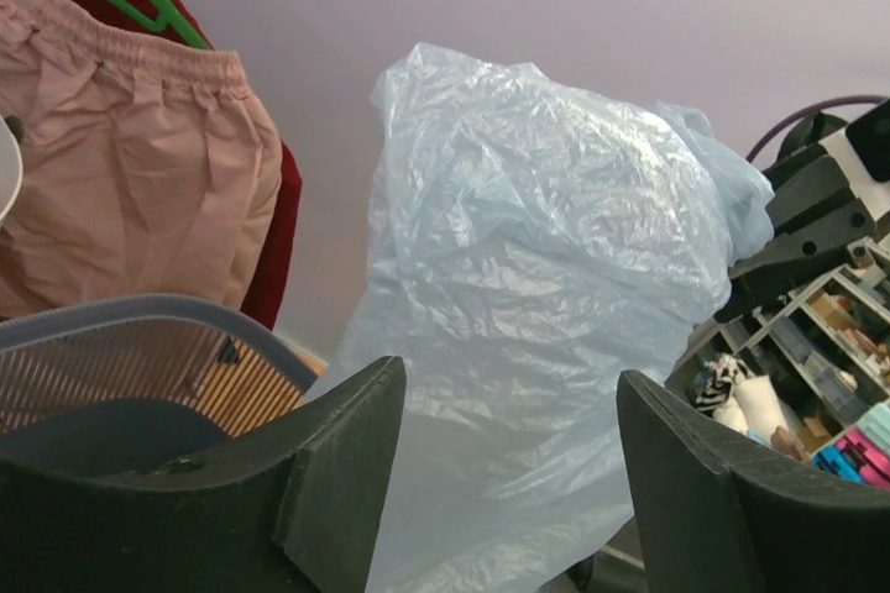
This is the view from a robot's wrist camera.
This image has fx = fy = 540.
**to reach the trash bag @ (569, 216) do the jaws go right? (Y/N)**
Y

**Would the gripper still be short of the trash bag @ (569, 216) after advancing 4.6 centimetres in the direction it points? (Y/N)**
Y

